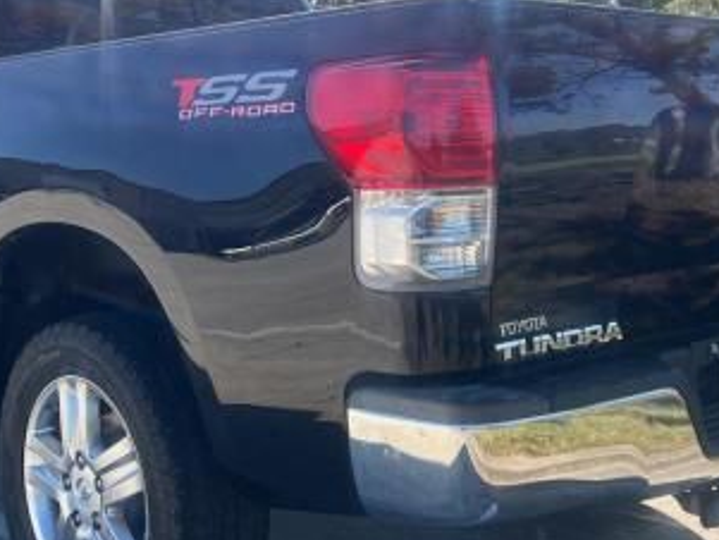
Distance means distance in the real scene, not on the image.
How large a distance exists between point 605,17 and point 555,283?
0.59m

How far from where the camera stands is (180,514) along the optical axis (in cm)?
261

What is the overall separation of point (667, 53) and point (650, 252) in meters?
0.45

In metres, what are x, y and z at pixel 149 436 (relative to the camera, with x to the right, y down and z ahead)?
(-0.49, 0.38, 2.63)

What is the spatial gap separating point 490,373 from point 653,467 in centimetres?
43

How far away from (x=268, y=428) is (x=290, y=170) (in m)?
0.56

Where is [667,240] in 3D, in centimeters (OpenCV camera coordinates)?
(70, -7, 262)

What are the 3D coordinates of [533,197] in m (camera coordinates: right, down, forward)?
(0.35, -0.14, 2.28)

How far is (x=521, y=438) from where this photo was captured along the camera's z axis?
7.05 ft

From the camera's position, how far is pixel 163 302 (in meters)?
2.59

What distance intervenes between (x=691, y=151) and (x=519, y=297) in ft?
2.18

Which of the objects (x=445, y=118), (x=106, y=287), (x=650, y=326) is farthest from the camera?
(x=106, y=287)

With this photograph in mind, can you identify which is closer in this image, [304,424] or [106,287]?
[304,424]

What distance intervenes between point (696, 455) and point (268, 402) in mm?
916

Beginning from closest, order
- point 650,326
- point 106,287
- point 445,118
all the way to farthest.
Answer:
point 445,118 < point 650,326 < point 106,287

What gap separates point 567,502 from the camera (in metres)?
2.28

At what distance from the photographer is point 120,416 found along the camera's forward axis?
108 inches

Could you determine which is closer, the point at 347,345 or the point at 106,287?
the point at 347,345

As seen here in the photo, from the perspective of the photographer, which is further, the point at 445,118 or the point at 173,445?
the point at 173,445

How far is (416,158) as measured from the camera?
2.13m

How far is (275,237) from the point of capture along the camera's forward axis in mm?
2319

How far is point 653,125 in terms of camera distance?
254 cm

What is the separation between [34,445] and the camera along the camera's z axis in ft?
9.98
